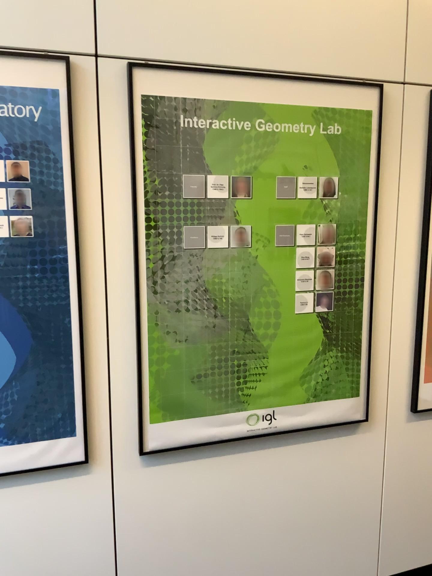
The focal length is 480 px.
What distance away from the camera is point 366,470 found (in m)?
2.02

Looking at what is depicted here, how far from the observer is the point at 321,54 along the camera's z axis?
5.56ft

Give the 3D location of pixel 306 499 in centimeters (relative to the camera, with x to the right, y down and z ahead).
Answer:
(37, 88, 195)

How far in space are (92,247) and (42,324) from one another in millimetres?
288

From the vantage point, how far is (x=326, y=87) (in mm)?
1704

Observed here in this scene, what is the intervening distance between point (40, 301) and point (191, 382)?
1.91 feet

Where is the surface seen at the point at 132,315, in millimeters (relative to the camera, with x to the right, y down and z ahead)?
(-277, 112, 1615)

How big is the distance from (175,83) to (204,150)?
0.23 meters

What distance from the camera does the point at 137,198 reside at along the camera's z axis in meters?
1.55

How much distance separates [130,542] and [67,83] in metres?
1.58

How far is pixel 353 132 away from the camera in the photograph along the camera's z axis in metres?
1.75

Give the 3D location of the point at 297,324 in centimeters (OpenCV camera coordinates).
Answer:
(31, 16, 179)

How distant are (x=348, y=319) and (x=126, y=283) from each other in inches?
34.3

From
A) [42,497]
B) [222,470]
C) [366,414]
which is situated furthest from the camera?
[366,414]

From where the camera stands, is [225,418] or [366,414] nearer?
[225,418]

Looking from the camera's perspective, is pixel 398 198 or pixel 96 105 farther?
pixel 398 198

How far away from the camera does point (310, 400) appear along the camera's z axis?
1.85 m

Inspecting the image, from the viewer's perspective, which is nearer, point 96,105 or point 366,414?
point 96,105

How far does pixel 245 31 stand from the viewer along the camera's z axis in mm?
1600

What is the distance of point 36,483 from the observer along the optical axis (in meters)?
1.60

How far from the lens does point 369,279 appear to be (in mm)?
1877

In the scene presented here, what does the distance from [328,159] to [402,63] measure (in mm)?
482

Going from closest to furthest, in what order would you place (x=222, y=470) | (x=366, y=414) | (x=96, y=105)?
(x=96, y=105) → (x=222, y=470) → (x=366, y=414)
